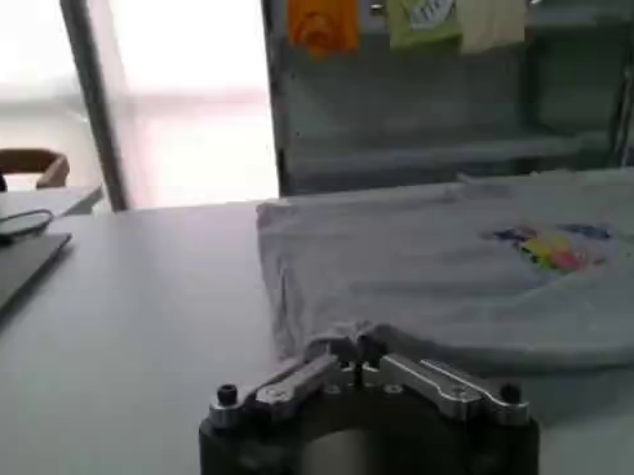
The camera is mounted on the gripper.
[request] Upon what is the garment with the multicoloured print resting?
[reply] The garment is resting on a table.
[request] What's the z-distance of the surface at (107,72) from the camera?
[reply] 1.64m
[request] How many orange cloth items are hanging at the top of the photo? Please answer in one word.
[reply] One
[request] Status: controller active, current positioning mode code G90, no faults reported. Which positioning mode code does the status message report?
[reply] G90
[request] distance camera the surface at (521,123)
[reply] 1.56m
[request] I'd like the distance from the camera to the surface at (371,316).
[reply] 0.35m
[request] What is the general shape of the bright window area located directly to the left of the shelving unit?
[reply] Roughly rectangular
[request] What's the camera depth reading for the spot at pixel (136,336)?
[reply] 0.35m
